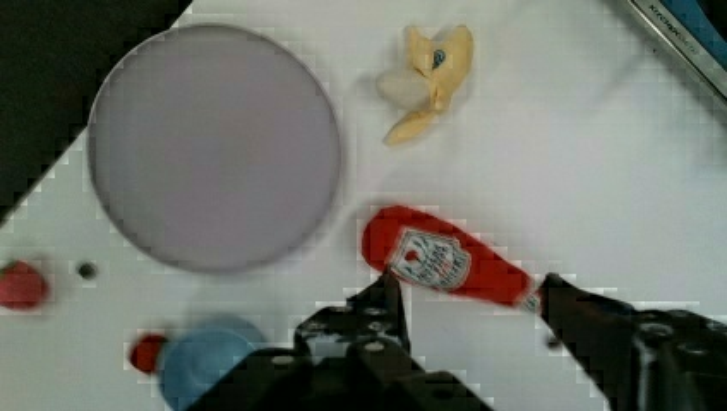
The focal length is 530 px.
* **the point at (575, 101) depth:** 0.546 meters
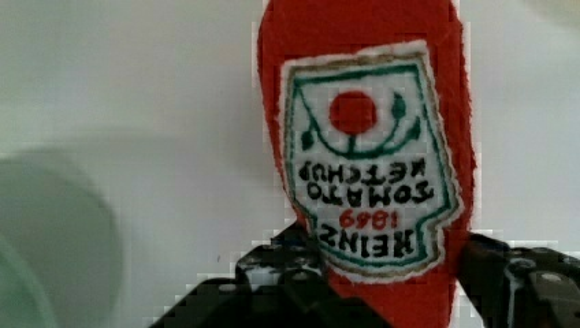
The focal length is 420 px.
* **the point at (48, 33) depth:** 0.203 meters
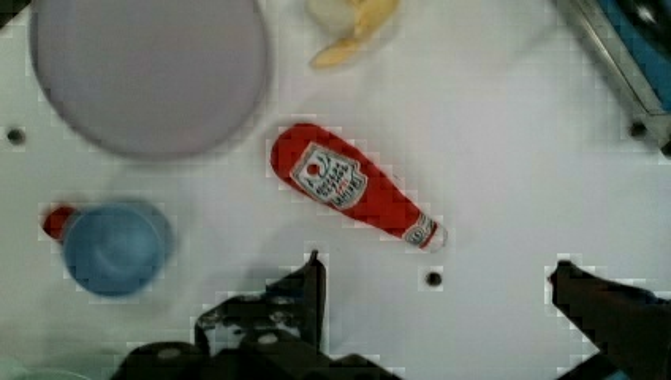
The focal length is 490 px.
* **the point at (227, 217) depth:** 0.538 meters
